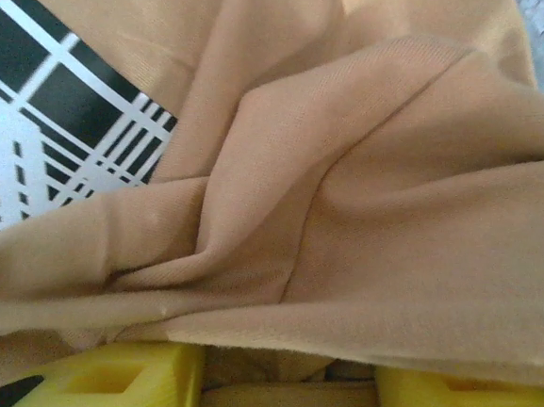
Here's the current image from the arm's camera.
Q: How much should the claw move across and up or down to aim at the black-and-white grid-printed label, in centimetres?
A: 4.5 cm to the left; 5.3 cm up
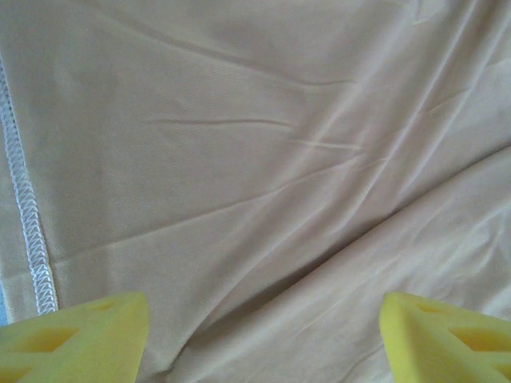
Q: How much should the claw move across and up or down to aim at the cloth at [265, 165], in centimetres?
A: 0.1 cm to the right; 1.0 cm up
